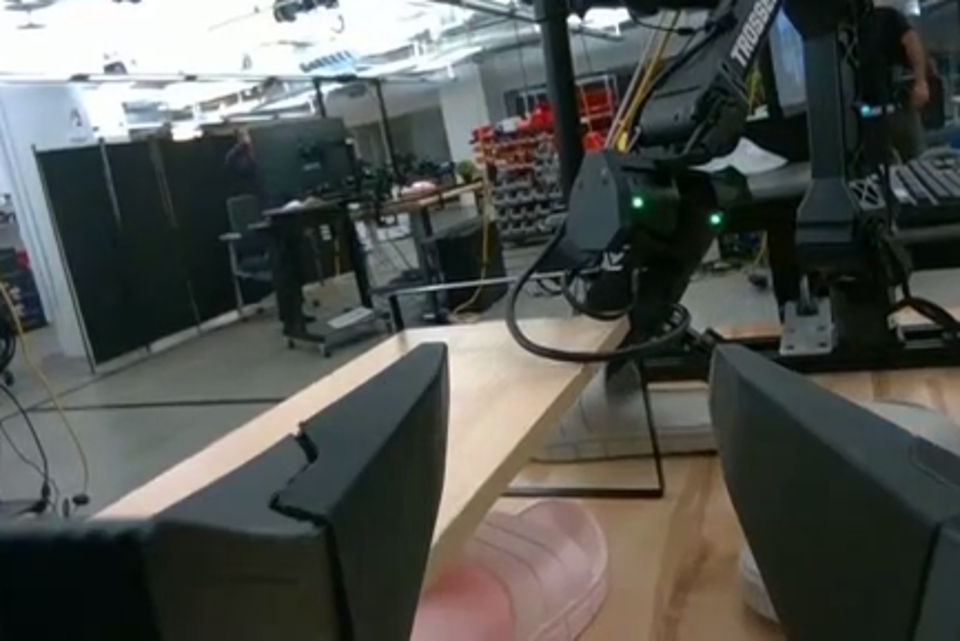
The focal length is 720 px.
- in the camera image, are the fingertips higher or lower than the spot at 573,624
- higher
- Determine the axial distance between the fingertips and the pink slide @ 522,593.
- 8.7in
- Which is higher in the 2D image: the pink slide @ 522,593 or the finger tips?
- the finger tips
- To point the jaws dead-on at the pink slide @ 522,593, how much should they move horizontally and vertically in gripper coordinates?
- 0.3in left, 10.6in down
